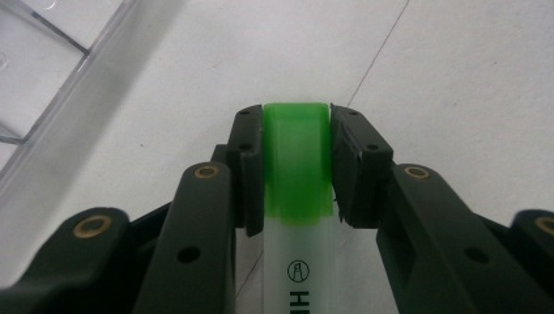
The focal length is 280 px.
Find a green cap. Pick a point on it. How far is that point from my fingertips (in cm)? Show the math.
Where the fingertips would meet: at (289, 144), depth ≈ 10.8 cm
Green cap: at (297, 128), depth ≈ 9.0 cm
Forward = object depth - fingertip depth = 9.0 - 10.8 = -1.8 cm
Right of the fingertips ≈ 0.2 cm
Down from the fingertips ≈ -0.4 cm
Distance = sqrt(forward^2 + right^2 + down^2) = sqrt((-1.8)^2 + 0.2^2 + (-0.4)^2) = 1.9 cm
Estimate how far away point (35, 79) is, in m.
0.113
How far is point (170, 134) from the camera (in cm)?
11.1
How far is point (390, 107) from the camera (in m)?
0.112
